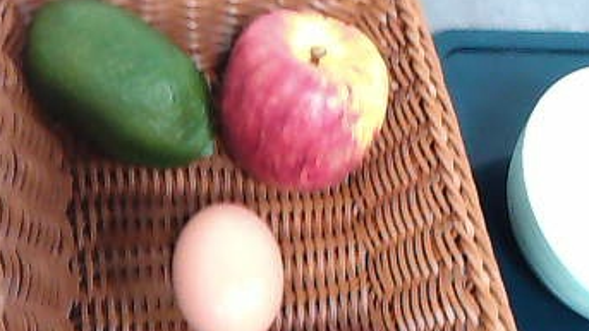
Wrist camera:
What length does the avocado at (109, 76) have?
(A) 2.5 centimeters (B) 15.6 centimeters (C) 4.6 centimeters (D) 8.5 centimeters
D
